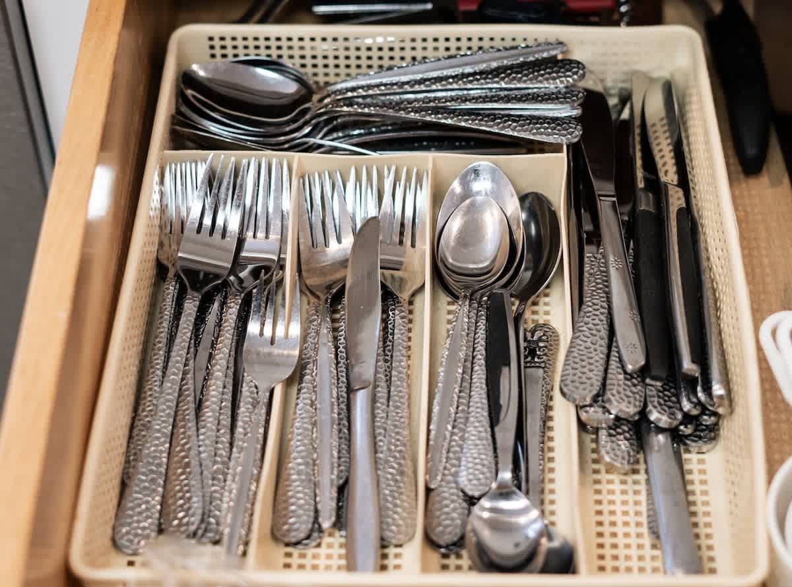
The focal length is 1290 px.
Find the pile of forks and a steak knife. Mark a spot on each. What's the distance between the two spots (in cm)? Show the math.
Pile of forks: pixel (249, 352), depth: about 56.1 cm
Steak knife: pixel (363, 397), depth: about 54.4 cm
Gap across the image: about 5.3 cm
Depth gap = 56.1 - 54.4 = 1.7 cm
Distance = sqrt(gap across the image^2 + depth gap^2) = sqrt(5.3^2 + 1.7^2) = 5.6 cm
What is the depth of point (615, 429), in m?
0.547
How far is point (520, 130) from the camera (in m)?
0.616
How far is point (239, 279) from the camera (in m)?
0.587
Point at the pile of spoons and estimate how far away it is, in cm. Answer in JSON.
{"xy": [383, 101], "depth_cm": 63.3}
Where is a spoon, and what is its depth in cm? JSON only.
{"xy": [466, 288], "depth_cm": 59.0}
